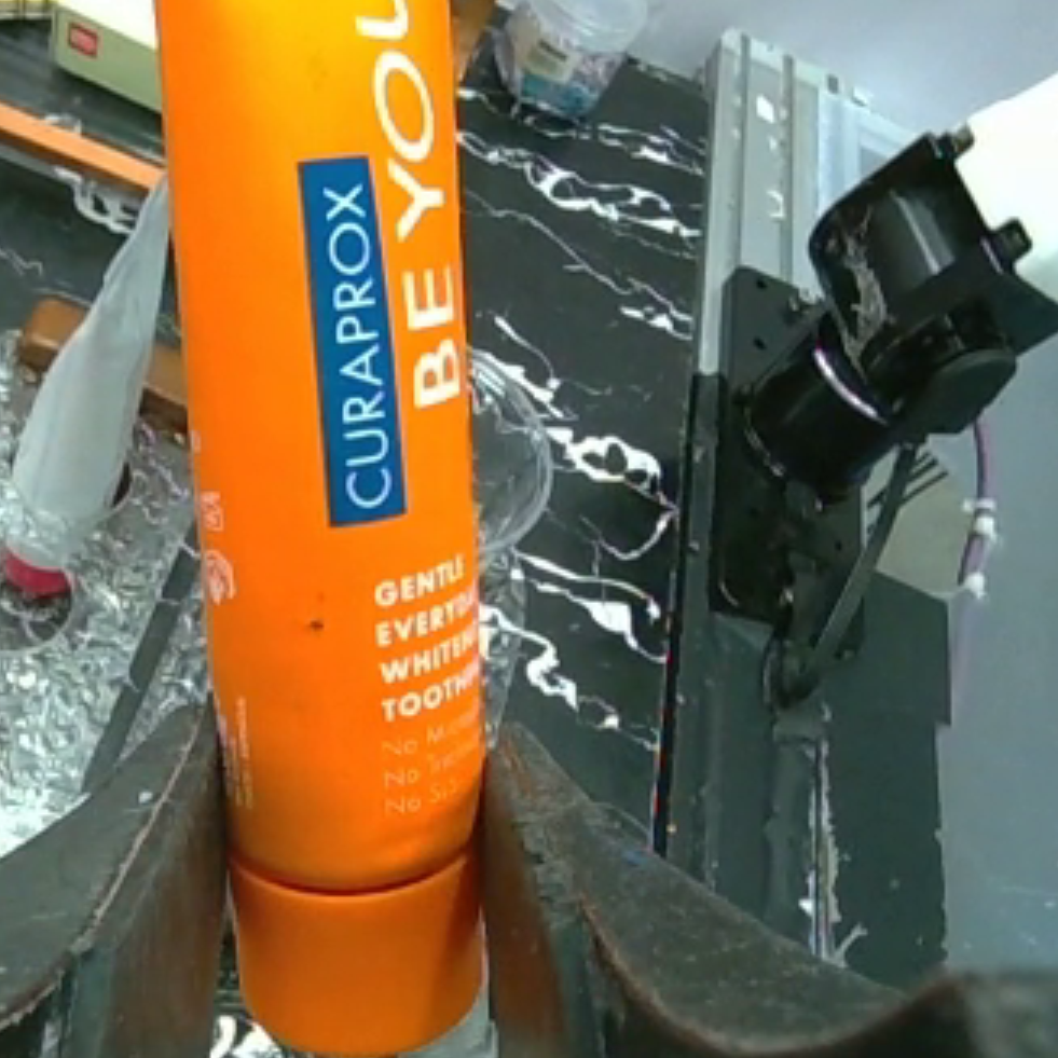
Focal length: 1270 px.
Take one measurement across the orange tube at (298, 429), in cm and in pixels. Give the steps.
True size ≈ 2.6 cm
Opposite edges: (192, 437), (467, 418)
Apparent size = √((467 - 192)² + (437 - 418)²) = 276 px
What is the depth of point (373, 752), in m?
0.12
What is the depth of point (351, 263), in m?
0.11
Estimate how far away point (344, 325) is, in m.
0.11
